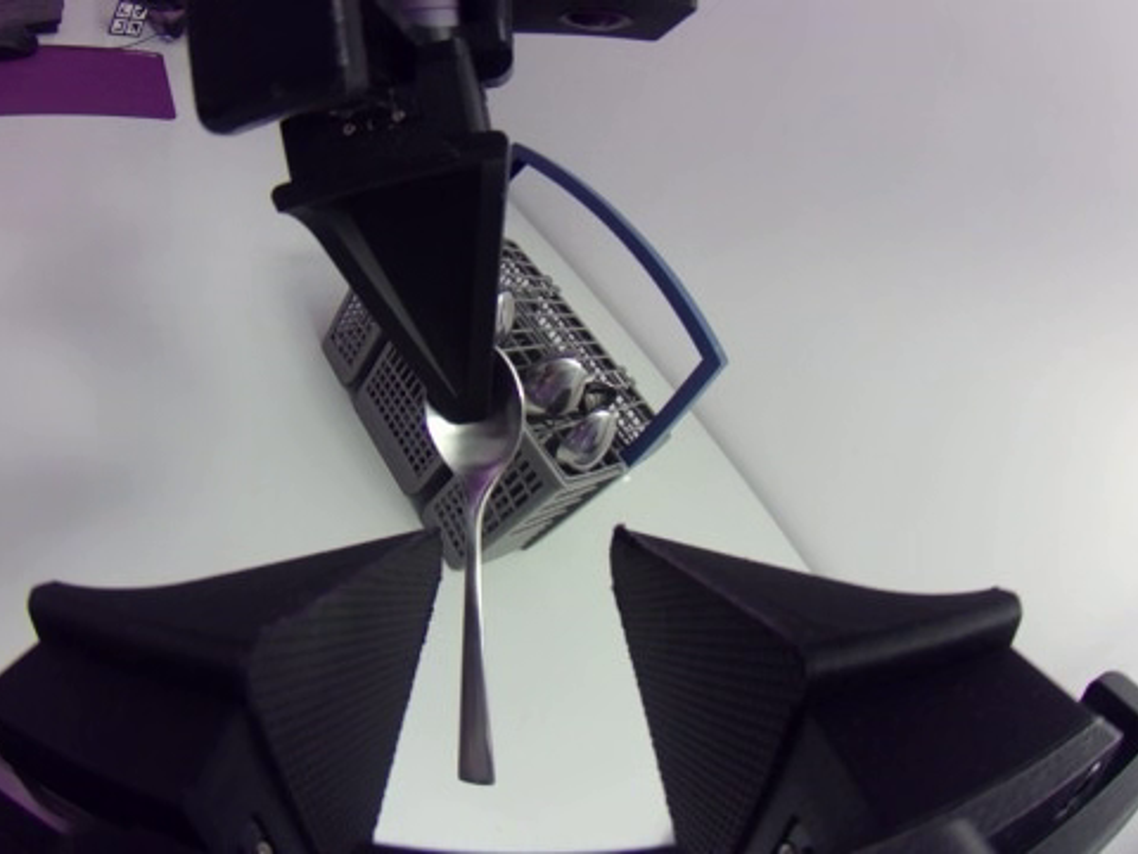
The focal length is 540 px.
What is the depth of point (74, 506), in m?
0.206
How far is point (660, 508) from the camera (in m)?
0.549
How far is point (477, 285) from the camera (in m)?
0.127
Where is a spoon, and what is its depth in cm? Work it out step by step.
Location: (558, 378)
Edges: (555, 357), (555, 416)
Span in pixels = 416 - 357 = 59 px
Actual span ≈ 3.3 cm
Depth = focal length * actual span / span in pixels = 540 * 3.3 / 59 = 30.2 cm
